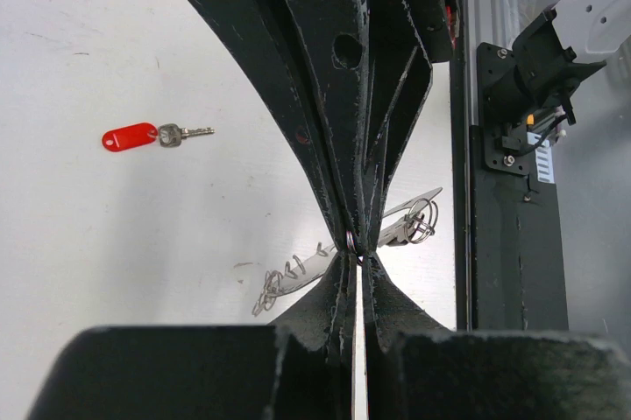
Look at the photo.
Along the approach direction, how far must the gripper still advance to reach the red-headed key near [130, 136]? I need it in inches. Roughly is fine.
8

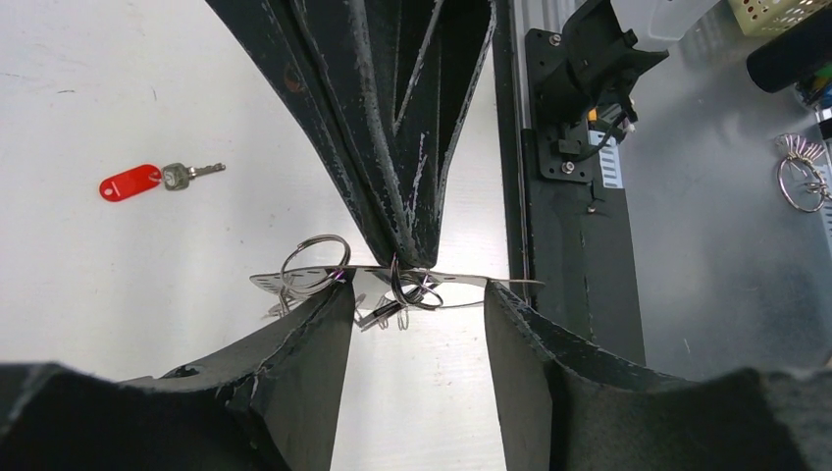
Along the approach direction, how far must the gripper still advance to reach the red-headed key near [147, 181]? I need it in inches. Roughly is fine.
8

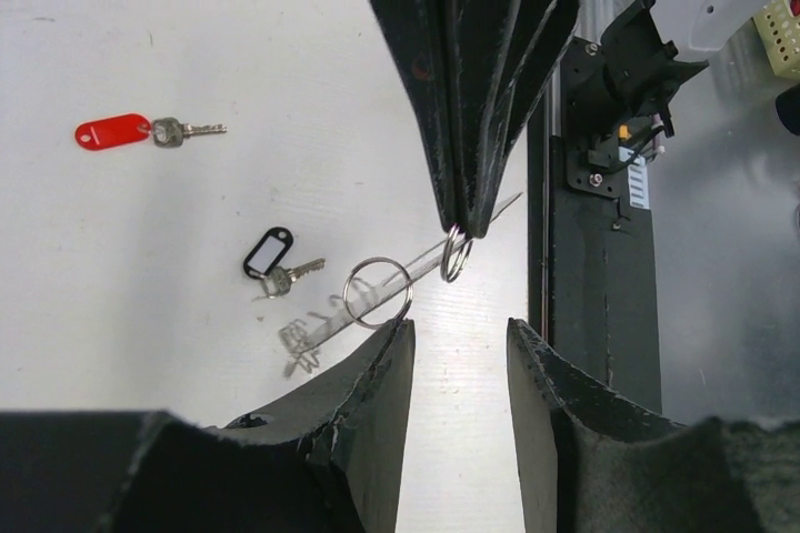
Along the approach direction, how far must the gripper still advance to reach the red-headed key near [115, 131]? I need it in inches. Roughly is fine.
9

